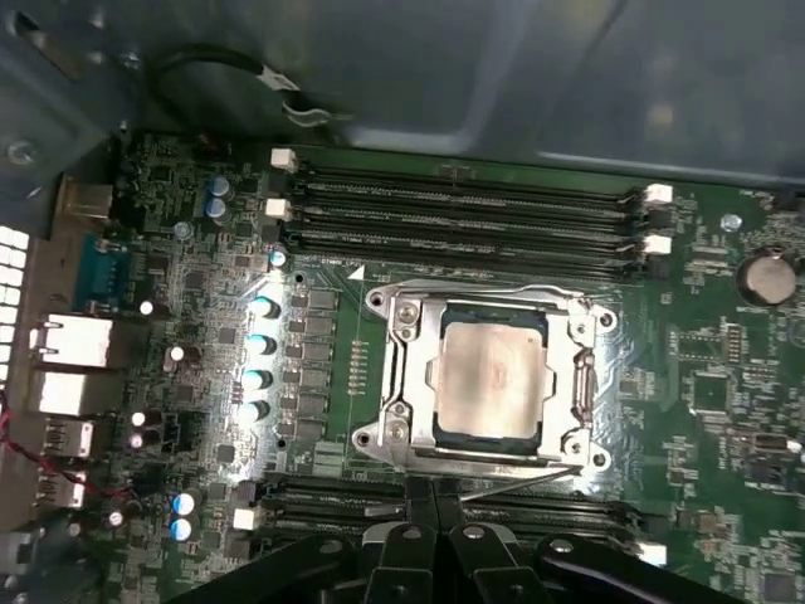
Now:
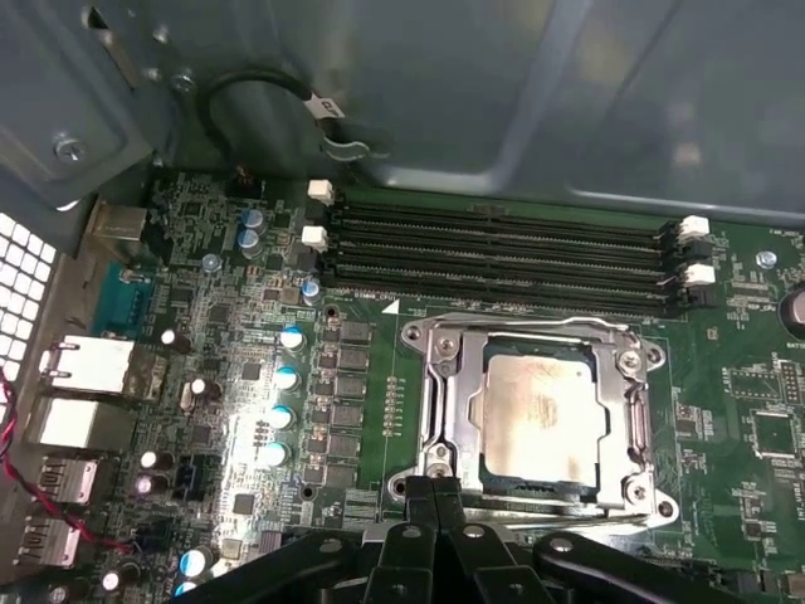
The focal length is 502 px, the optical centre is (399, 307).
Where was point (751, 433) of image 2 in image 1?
[689, 392]
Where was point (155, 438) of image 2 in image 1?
[144, 396]
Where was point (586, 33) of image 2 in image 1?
[535, 21]
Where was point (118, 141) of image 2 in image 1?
[69, 135]
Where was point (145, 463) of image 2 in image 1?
[135, 422]
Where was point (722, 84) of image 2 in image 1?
[682, 67]
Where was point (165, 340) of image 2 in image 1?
[144, 311]
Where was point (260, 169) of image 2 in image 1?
[226, 129]
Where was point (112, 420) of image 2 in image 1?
[102, 385]
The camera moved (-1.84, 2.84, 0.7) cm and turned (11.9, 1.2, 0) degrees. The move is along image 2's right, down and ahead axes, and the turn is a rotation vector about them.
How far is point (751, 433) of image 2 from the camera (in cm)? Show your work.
Match in image 1: (689, 392)
Lens distortion: small
Without the rotation = (689, 392) rotated by (-11.9, -1.2, 0) degrees = (692, 503)
Disparity in y = 503 - 433 = 70 px
Pixels from centre = 503 - 307 = 196 px
Depth = (focal length * move down - pixels from centre * move ahead) / disparity = (502 * 2.84 - 196 * 0.7) / 70 = (1425.68 - 137.2) / 70 = 1288.48 / 70 = 18.4 cm
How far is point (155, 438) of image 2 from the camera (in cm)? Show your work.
Match in image 1: (144, 396)
Lens distortion: small
Without the rotation = (144, 396) rotated by (-11.9, -1.2, 0) degrees = (114, 511)
Disparity in y = 511 - 438 = 73 px
Pixels from centre = 511 - 307 = 204 px
Depth = (focal length * move down - pixels from centre * move ahead) / disparity = (502 * 2.84 - 204 * 0.7) / 73 = (1425.68 - 142.8) / 73 = 1282.88 / 73 = 17.6 cm
